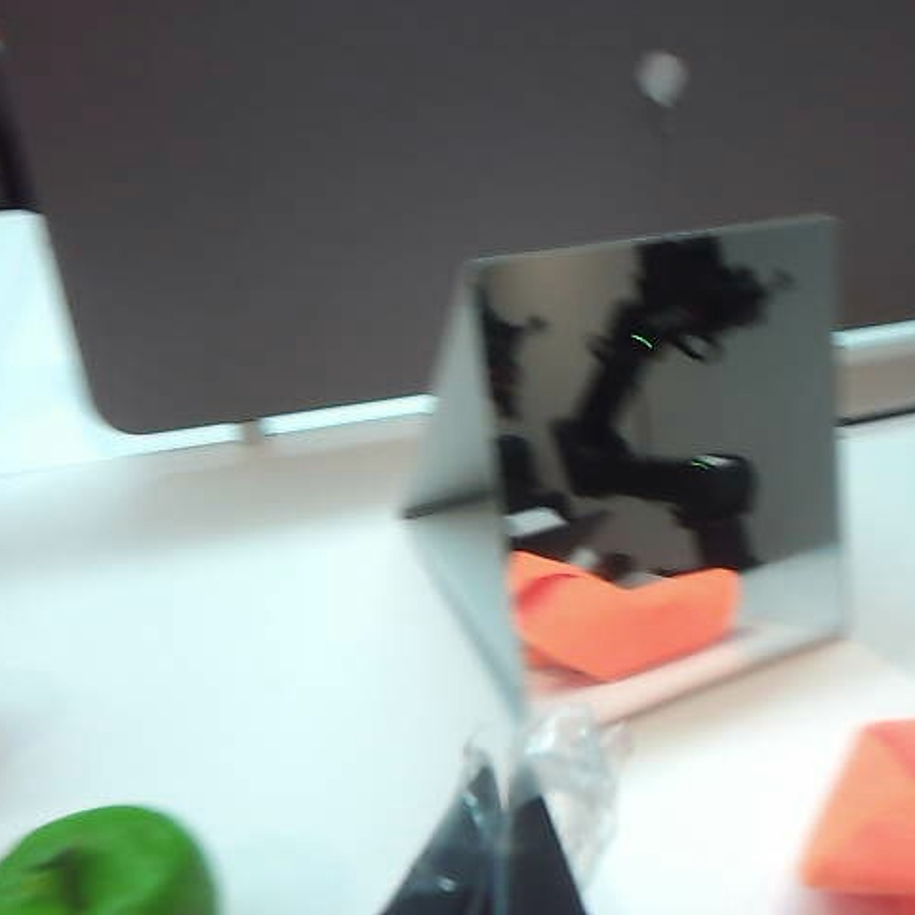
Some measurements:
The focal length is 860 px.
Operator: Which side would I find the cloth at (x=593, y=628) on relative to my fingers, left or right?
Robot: right
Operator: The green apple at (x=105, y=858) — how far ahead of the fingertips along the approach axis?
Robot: about 11.9 centimeters
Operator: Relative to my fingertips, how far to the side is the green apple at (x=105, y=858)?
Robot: 14.9 centimeters left
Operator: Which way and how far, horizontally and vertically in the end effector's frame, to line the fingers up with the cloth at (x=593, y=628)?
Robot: 1.0 centimeters right; 19.1 centimeters down
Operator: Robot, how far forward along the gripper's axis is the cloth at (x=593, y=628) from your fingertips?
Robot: about 25.7 centimeters
